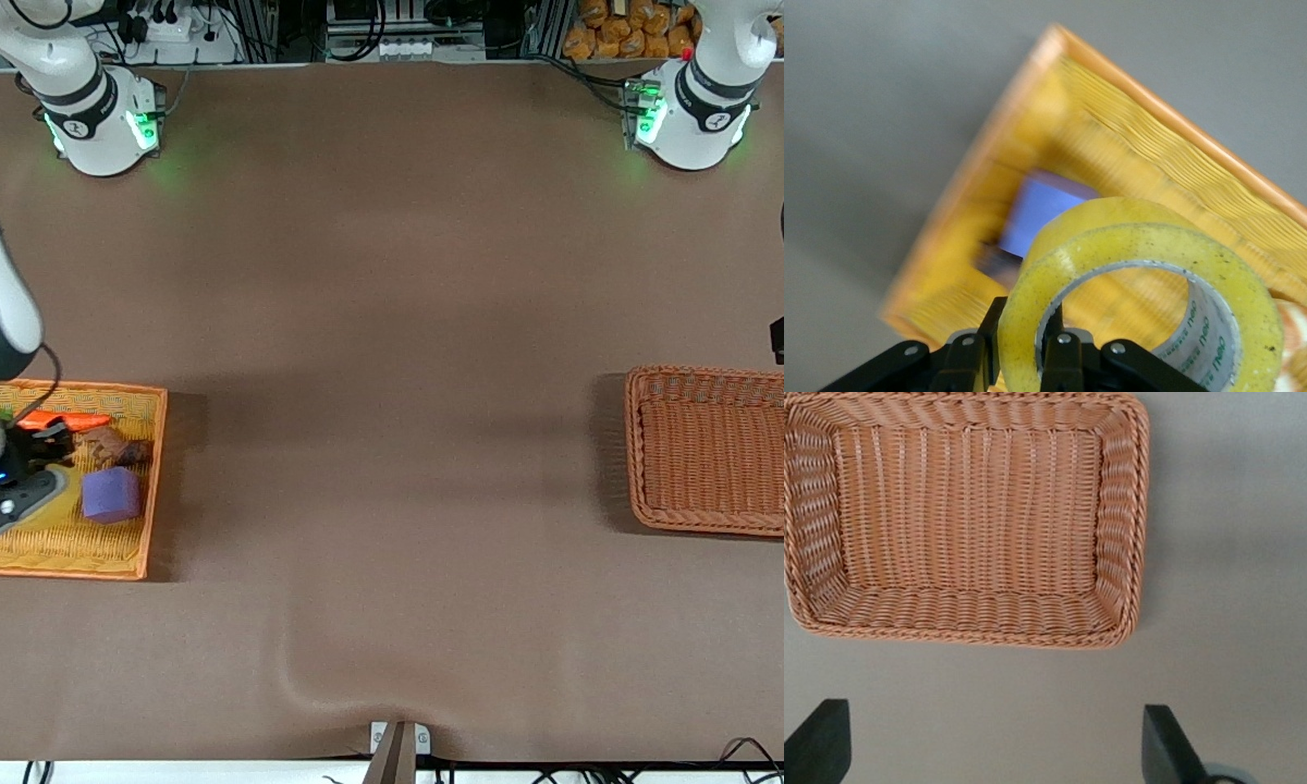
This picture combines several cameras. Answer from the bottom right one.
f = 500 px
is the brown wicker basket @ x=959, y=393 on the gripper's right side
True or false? false
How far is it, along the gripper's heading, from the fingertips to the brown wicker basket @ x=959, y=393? 30 centimetres
